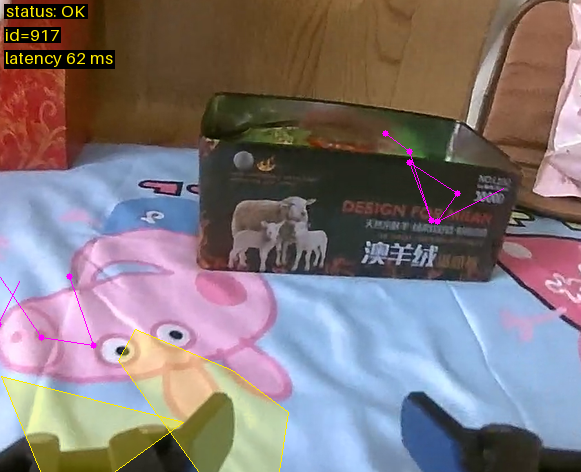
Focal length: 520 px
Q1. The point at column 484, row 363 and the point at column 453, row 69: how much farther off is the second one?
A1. In this image, the point at column 453, row 69 is behind the point at column 484, row 363 by roughly 0.262 m.

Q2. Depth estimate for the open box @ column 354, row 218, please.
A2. From the viewpoint of this photo, the open box @ column 354, row 218 is 0.298 m away.

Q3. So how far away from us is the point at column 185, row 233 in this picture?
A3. In camera coordinates, the point at column 185, row 233 has a depth of 0.342 m.

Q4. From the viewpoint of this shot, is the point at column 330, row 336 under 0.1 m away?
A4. No

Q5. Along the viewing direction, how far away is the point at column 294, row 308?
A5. The depth of the point at column 294, row 308 is 0.283 m.

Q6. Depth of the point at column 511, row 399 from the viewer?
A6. From the look of it, the point at column 511, row 399 is 0.237 m from the camera.

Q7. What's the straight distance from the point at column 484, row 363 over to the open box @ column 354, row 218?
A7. From the point at column 484, row 363 to the open box @ column 354, row 218 it is 0.111 m.

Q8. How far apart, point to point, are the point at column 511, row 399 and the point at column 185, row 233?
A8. The real-world distance between the point at column 511, row 399 and the point at column 185, row 233 is approximately 0.229 m.

